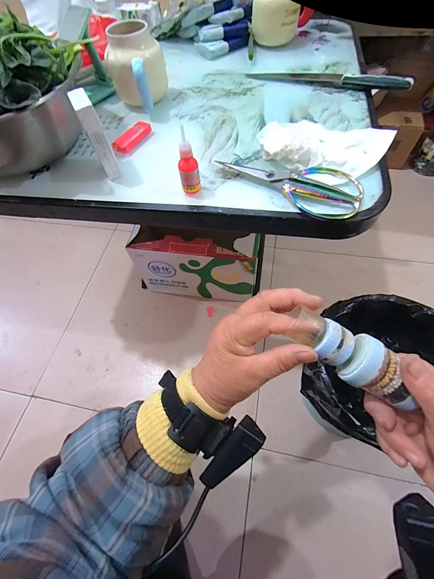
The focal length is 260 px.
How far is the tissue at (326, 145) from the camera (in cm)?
37.8
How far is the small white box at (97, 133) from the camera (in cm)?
36.3
